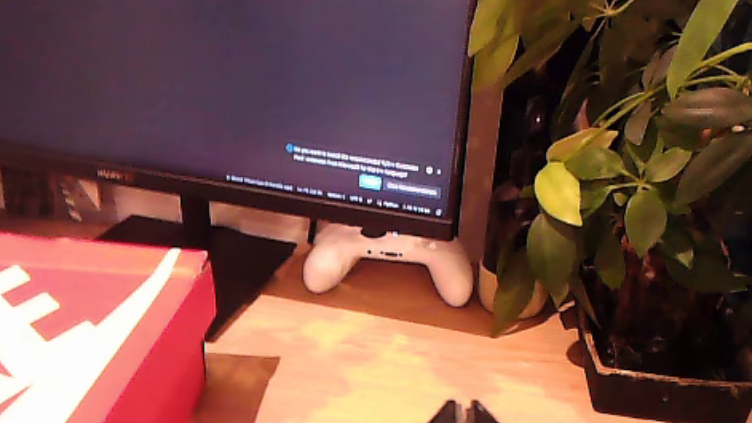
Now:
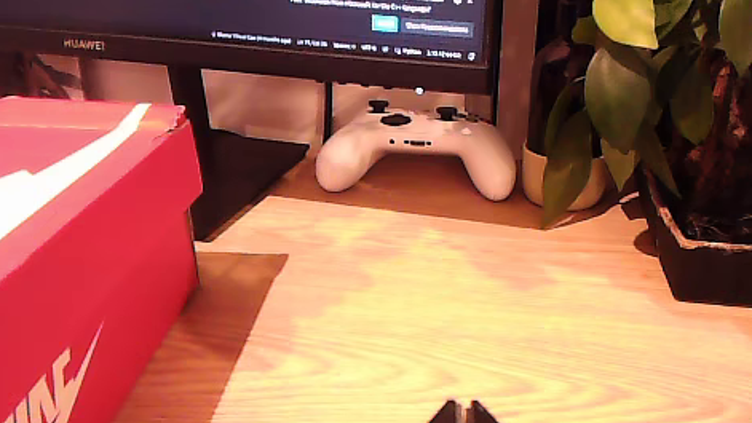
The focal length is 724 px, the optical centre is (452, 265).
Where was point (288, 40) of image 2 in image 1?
[290, 187]
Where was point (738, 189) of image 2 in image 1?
[649, 317]
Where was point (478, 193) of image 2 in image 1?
[440, 299]
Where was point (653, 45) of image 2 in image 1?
[578, 223]
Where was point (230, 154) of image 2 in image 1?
[228, 255]
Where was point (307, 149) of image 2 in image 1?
[294, 247]
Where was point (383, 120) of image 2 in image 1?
[363, 232]
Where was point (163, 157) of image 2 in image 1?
[192, 300]
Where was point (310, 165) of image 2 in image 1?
[297, 265]
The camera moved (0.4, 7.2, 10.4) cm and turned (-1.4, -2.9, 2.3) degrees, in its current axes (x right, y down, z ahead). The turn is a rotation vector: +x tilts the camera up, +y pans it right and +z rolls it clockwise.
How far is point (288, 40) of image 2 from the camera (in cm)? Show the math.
Same point in image 1: (290, 187)
Lens distortion: small
With the camera's turn undone = (290, 187) rotated by (1.4, 2.9, -2.3) degrees = (324, 176)
Parallax in y = 176 - 40 = 136 px
Pixels from centre = 176 - 265 = -89 px
Depth = (focal length · move down - pixels from centre · move ahead) / parallax = (724 · 7.2 - (-89) · 10.4) / 136 = (5212.8 - (-925.6)) / 136 = 6138.4 / 136 = 45.1 cm
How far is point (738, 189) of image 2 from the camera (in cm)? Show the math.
Same point in image 1: (649, 317)
Lens distortion: small
With the camera's turn undone = (649, 317) rotated by (1.4, 2.9, -2.3) degrees = (690, 291)
Parallax in y = 291 - 189 = 102 px
Pixels from centre = 291 - 265 = 26 px
Depth = (focal length · move down - pixels from centre · move ahead) / parallax = (724 · 7.2 - 26 · 10.4) / 102 = (5212.8 - 270.4) / 102 = 4942.4 / 102 = 48.5 cm
